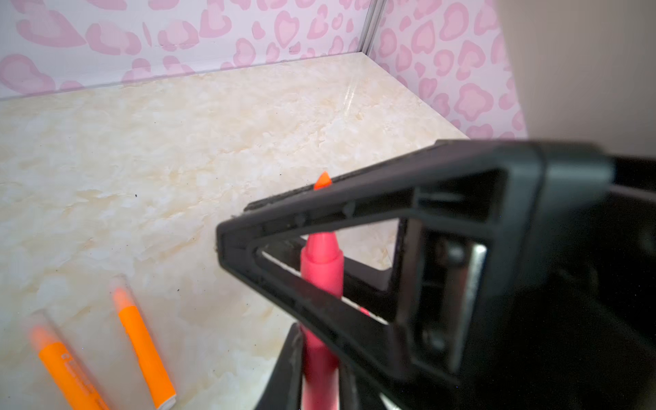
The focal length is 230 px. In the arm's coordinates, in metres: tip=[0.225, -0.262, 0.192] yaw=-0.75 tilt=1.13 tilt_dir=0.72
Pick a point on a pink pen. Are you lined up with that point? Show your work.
Pink pen: pixel (322, 257)
Where the gripper would land if it went straight down: (317, 337)
Error right in the image ≈ -0.007 m (measured parallel to the ground, though from here the point appears right of the landing spot)
Error up in the image ≈ 0.016 m
Image right, in the arm's axes = (cos(yaw), sin(yaw)) = (cos(-0.75), sin(-0.75)) = (0.732, -0.682)
Image up, in the arm's axes = (-sin(yaw), cos(yaw)) = (0.682, 0.732)
Move = error right × image right + error up × image up = -0.007 × (0.732, -0.682) + 0.016 × (0.682, 0.732) = (0.006, 0.016) m
Target = tip + move = (0.225, -0.262) + (0.006, 0.016) = (0.231, -0.246) m
Length of the move = √(0.006² + 0.016²) = 0.017 m
Lined up (within 0.02 m)? 0.017 < 0.02, so yes
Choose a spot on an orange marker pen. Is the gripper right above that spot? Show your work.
Orange marker pen: pixel (162, 392)
Where the gripper would land if it went straight down: (317, 337)
Error right in the image ≈ -0.103 m
Error up in the image ≈ -0.014 m
Image right, in the arm's axes = (cos(yaw), sin(yaw)) = (cos(-0.75), sin(-0.75)) = (0.732, -0.682)
Image up, in the arm's axes = (-sin(yaw), cos(yaw)) = (0.682, 0.732)
Move = error right × image right + error up × image up = -0.103 × (0.732, -0.682) + (-0.014) × (0.682, 0.732) = (-0.085, 0.060) m
Target = tip + move = (0.225, -0.262) + (-0.085, 0.060) = (0.140, -0.202) m
Length of the move = √((-0.085)² + 0.060²) = 0.104 m
Lined up (within 0.02 m)? 0.104 ≥ 0.02, so no
